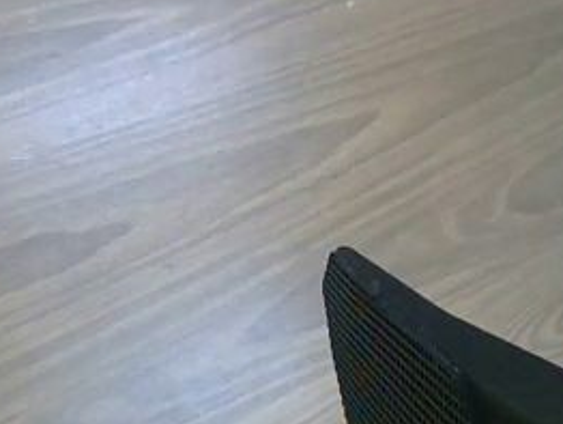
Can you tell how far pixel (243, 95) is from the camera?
It's about 370 millimeters away.
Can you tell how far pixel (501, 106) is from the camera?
It's about 446 millimeters away.
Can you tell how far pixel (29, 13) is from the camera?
It's about 323 millimeters away.
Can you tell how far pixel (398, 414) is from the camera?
It's about 111 millimeters away.
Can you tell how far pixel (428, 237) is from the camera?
It's about 418 millimeters away.
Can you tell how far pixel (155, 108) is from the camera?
It's about 349 millimeters away.
